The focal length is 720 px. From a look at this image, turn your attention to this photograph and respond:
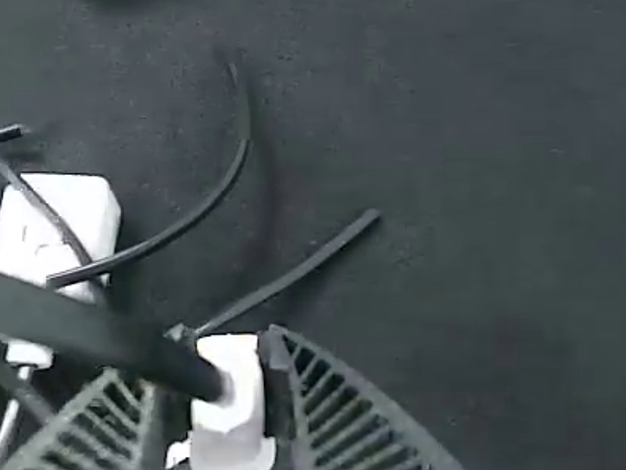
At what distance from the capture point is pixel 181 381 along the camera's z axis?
0.10 m

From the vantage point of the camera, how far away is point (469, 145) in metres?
0.24

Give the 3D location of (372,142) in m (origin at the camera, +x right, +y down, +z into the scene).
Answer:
(0.020, -0.031, 0.241)

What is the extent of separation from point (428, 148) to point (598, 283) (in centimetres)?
6.7

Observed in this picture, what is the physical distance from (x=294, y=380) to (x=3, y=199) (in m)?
0.13

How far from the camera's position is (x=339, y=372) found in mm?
114

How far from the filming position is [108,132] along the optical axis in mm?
242

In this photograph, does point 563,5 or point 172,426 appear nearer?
point 172,426

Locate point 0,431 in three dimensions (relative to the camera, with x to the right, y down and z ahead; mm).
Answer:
(-86, 54, 194)

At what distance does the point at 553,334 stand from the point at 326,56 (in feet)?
0.39

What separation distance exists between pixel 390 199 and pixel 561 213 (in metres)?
0.05

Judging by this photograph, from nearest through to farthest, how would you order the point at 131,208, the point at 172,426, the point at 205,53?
the point at 172,426 < the point at 131,208 < the point at 205,53

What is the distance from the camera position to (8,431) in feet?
0.64

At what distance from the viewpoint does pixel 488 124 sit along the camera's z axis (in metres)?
0.24

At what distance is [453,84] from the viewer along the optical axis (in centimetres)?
25.0

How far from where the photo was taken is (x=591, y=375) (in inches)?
8.27

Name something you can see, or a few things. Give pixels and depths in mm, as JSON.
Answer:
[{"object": "white two-prong plug", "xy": [229, 418], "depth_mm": 116}]

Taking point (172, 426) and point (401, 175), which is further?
point (401, 175)
